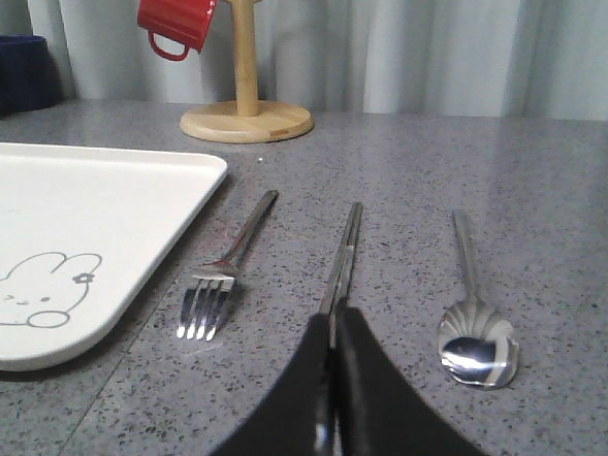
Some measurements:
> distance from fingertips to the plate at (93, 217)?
roughly 29.8 cm
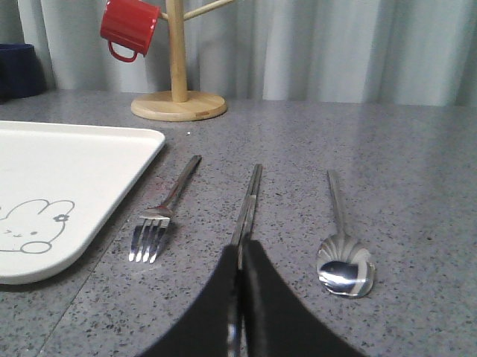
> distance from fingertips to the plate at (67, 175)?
roughly 29.9 cm
